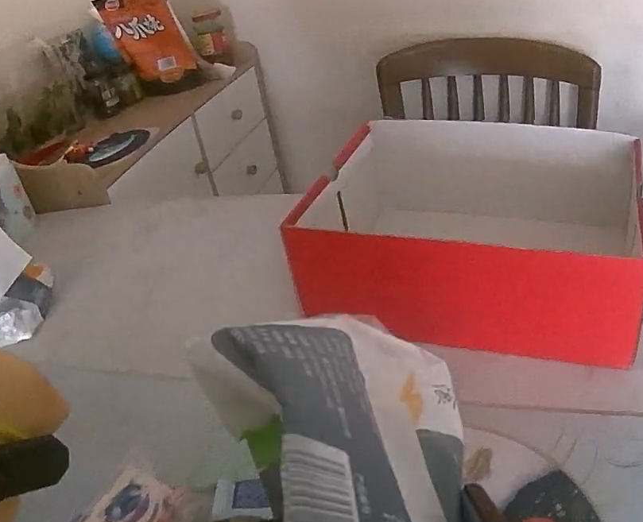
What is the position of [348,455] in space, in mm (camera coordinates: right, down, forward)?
(5, 36, 106)

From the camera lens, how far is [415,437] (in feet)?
0.371

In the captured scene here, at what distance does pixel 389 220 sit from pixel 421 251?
0.765ft

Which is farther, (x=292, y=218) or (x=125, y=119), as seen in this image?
(x=125, y=119)

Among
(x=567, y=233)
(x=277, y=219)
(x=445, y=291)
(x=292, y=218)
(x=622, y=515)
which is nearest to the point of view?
(x=622, y=515)

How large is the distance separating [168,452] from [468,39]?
100.7cm

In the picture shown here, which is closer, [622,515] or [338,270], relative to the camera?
[622,515]

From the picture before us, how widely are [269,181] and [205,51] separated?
349 millimetres

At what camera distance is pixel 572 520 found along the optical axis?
1.059 ft

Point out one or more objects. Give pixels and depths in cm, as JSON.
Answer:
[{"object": "chair", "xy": [488, 78], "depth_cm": 117.8}]

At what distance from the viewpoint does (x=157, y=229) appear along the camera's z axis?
29.53 inches

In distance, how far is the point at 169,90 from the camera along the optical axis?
1.186m

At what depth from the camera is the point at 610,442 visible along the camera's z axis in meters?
0.363

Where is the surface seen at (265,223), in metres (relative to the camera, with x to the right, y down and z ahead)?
(-0.067, -0.045, 0.699)

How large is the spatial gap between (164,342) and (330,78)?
908 millimetres

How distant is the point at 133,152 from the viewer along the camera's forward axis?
93.8 cm

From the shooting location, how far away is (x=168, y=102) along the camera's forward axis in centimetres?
115.0

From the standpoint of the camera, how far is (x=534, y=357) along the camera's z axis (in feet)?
1.444
